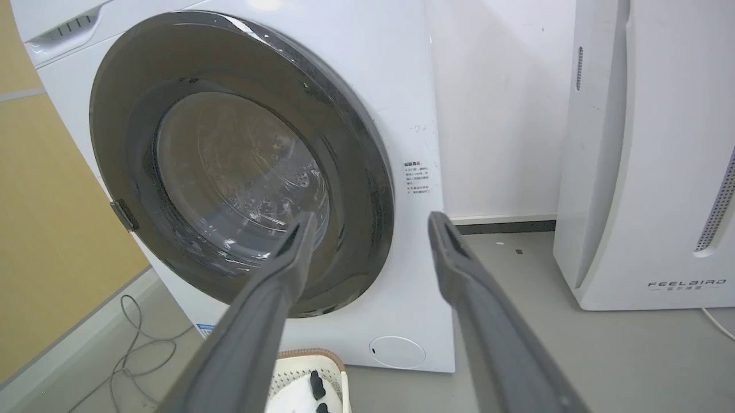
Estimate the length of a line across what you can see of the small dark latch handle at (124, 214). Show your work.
Actual size ≈ 6.0 cm
Opposite edges: (115, 200), (134, 230)
Size in the image = √((134 - 115)² + (230 - 200)²) = 36 px
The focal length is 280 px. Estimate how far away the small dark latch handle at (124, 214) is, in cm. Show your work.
Depth = focal length · actual size / size in the image = 280 · 6.0 / 36 = 46.7 cm
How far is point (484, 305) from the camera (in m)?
0.07
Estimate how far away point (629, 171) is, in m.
0.46
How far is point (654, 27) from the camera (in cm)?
35.5
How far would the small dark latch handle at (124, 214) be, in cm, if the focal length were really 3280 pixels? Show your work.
Depth = focal length · actual size / size in the image = 3280 · 6.0 / 36 = 546.7 cm
